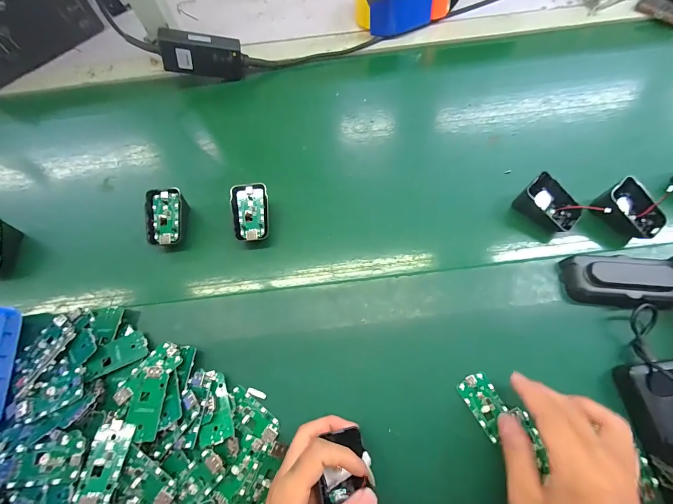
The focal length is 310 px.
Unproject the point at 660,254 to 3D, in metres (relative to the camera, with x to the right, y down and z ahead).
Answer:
(0.361, 0.003, 0.341)

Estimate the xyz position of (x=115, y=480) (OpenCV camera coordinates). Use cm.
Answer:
(-18.6, 19.2, 25.7)

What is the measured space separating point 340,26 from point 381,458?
658mm

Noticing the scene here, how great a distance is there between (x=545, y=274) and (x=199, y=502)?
41.2 cm

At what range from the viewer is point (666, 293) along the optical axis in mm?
308

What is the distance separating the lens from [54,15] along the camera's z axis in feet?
2.000

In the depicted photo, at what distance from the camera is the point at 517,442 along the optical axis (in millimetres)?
247

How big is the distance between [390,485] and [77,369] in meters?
0.317

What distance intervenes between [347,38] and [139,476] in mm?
659

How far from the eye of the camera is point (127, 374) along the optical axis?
306mm

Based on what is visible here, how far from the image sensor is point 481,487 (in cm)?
27.6

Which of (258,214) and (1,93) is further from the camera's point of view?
(1,93)

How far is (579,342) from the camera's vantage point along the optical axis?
32.0 centimetres

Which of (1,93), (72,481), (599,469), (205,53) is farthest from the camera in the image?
(1,93)

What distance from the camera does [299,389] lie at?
31.1 cm

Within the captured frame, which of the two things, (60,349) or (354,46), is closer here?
(60,349)

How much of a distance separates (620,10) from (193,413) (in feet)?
2.871

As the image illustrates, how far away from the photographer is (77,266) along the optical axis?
444 mm

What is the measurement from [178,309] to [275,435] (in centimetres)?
19.5

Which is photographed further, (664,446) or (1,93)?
(1,93)

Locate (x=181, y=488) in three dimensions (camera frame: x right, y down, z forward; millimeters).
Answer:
(-137, 211, 272)

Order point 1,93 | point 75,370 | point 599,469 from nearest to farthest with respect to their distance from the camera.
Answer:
point 599,469, point 75,370, point 1,93

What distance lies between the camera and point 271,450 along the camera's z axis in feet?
0.936
